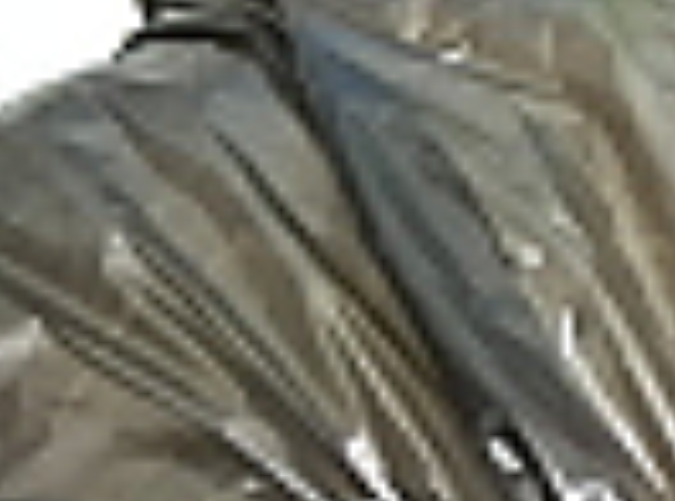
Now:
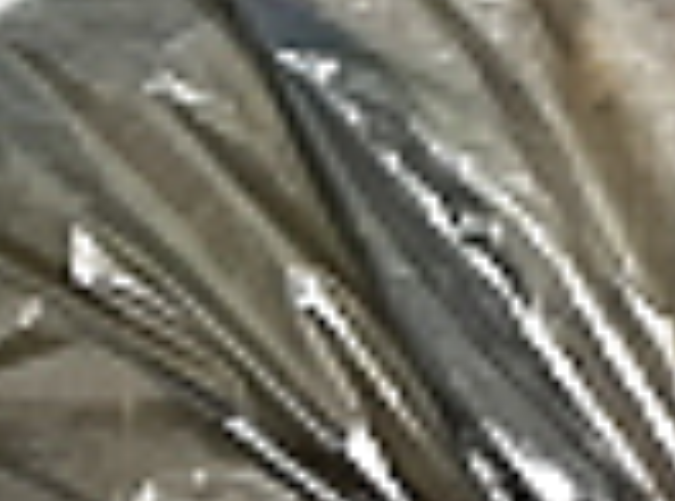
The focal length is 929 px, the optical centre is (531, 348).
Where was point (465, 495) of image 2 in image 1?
moved
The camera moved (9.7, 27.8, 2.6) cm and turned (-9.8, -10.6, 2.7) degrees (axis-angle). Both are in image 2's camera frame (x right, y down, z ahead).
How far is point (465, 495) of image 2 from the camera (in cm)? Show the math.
In image 1: it moved, so can't triangulate
Depth by eye ≈ 12.0 cm
